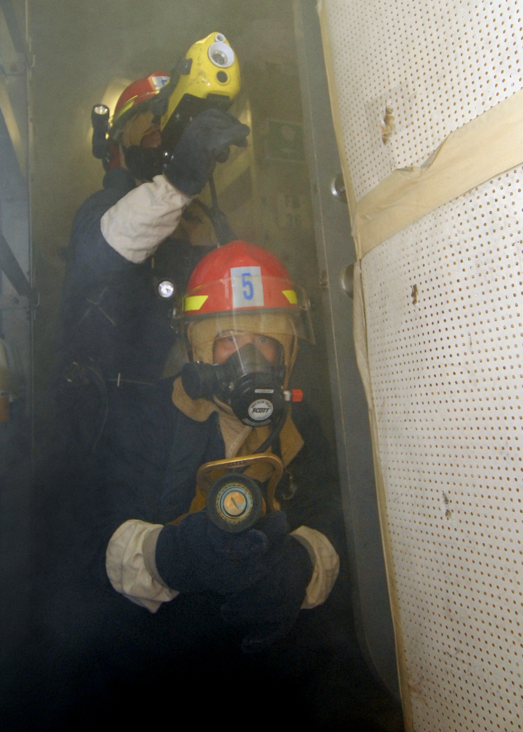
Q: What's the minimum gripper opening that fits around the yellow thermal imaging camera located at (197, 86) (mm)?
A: 141
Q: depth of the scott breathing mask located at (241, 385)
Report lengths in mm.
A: 1196
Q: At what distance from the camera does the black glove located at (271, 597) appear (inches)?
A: 45
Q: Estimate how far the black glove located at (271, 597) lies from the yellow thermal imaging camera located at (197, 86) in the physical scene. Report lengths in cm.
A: 103
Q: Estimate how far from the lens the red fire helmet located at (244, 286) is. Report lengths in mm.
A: 1288
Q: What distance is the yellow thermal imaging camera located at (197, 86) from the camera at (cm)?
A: 131
